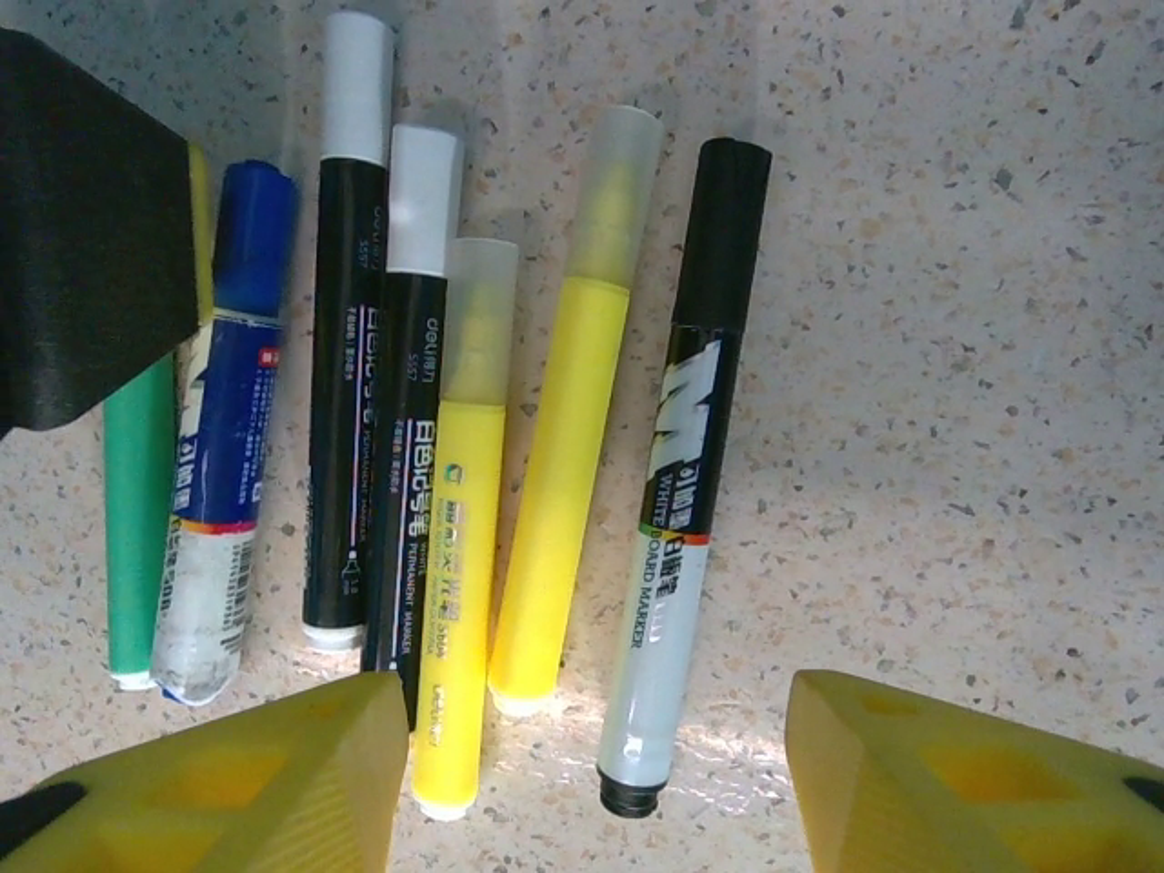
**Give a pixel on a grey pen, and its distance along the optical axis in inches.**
(666,564), 5.8 inches

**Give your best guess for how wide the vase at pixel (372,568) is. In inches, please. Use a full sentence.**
I can't find the vase in this picture.

